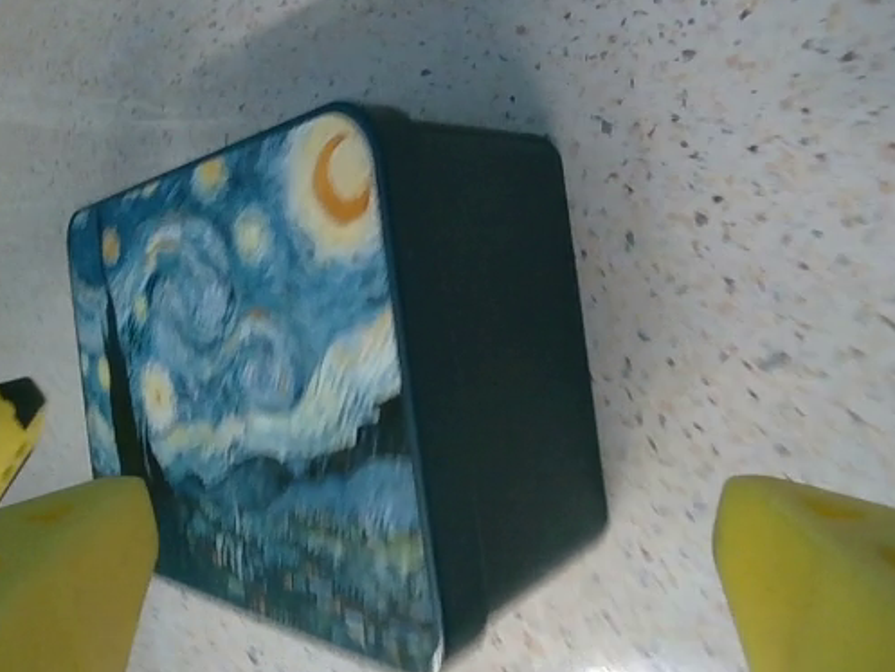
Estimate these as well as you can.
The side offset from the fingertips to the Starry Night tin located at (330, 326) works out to 2 centimeters left.
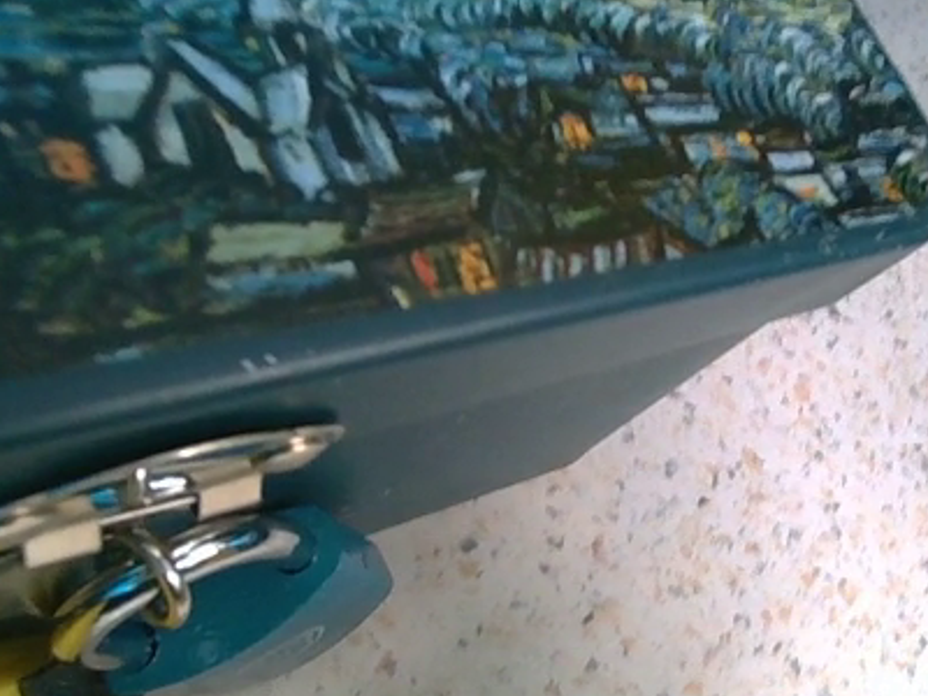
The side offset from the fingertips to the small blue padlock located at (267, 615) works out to 3 centimeters left.
